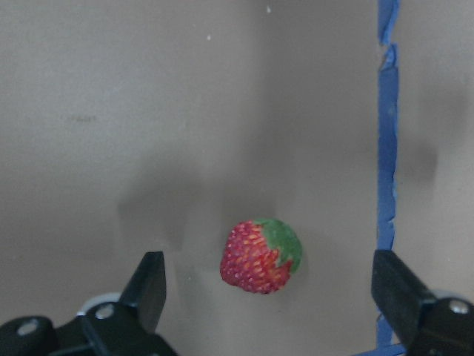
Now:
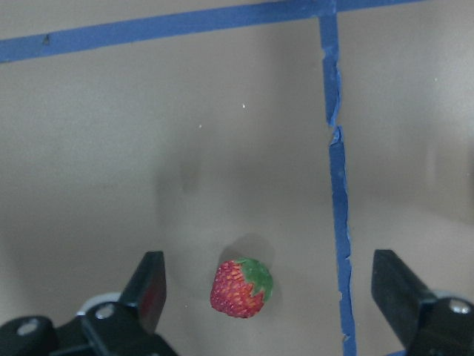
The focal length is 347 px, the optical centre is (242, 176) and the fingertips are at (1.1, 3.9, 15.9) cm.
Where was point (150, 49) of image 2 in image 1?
out of view
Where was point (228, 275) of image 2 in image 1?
[245, 239]
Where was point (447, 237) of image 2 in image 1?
out of view
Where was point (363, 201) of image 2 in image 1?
[416, 148]
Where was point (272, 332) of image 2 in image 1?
[295, 310]
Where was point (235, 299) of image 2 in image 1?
[255, 270]
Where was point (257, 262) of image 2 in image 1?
[282, 224]
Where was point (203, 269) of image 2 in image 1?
[212, 232]
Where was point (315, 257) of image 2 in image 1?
[351, 219]
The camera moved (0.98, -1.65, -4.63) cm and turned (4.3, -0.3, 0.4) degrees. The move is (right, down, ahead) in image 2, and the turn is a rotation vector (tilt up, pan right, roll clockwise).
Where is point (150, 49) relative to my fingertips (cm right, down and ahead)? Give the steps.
In image 1: out of view, so can't triangulate
Depth by eye ≈ 17.0 cm
Right of the camera = (x - centre x) · depth / focal length = (150 - 242) · 17.0 / 347 = -4.5 cm
Down from the camera = (y - centre y) · depth / focal length = (49 - 176) · 17.0 / 347 = -6.2 cm
From the fingertips = (right, down, depth) - fingertips = (-4.5, -6.2, 17.0) - (1.1, 3.9, 15.9) = (-5.6, -10.1, 1.1) cm
Between the fingers? no
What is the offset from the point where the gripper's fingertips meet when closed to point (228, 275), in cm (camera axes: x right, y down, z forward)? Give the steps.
In image 1: (245, 239)
Lens distortion: small
With the camera's turn undone = (245, 239) rotated by (-4.3, 0.3, -0.4) degrees = (247, 266)
Disparity in x = 247 - 228 = 19 px
Pixels from centre = 247 - 242 = 5 px
Depth = (focal length · move right - pixels from centre · move ahead) / disparity = (347 · 0.98 - 5 · (-4.63)) / 19 = (340.06 - (-23.15)) / 19 = 363.21 / 19 = 19.1 cm
Right of the camera = (x - centre x) · depth / focal length = (228 - 242) · 19.1 / 347 = -0.8 cm
Down from the camera = (y - centre y) · depth / focal length = (275 - 176) · 19.1 / 347 = 5.4 cm
From the fingertips = (right, down, depth) - fingertips = (-0.8, 5.4, 19.1) - (1.1, 3.9, 15.9) = (-1.9, 1.5, 3.2) cm
Between the fingers? no
